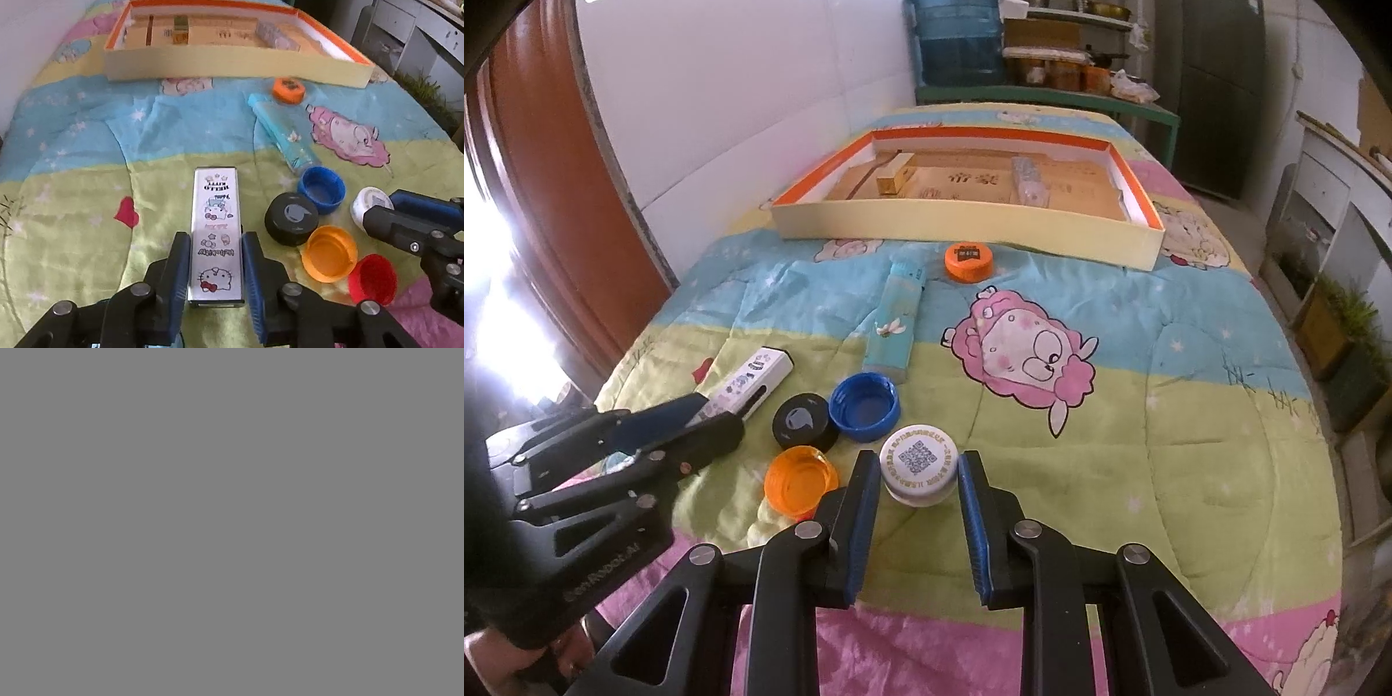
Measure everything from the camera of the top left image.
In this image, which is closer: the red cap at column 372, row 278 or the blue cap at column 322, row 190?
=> It looks like the red cap is nearer.
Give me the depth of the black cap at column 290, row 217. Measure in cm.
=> I'd estimate 13.4 cm.
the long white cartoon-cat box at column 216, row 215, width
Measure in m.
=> I'd estimate 0.024 m.
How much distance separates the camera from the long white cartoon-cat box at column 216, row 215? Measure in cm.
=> It's about 12.6 cm away.
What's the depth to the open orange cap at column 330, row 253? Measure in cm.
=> 12.8 cm, roughly.
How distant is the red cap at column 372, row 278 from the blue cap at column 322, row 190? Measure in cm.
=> Roughly 6.6 cm in a straight line.
